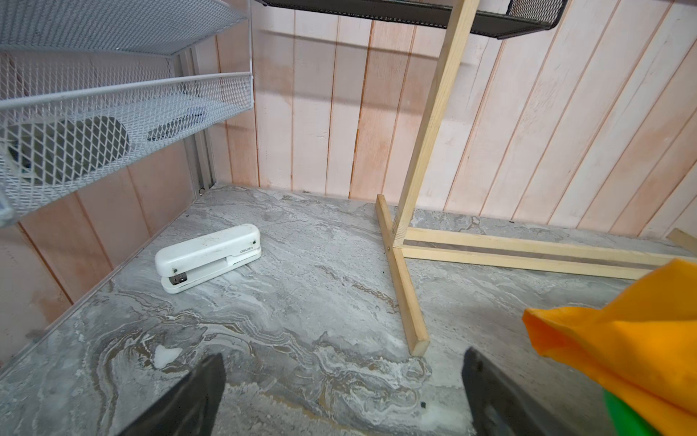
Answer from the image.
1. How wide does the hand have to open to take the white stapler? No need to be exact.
4 cm
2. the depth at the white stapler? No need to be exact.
25 cm
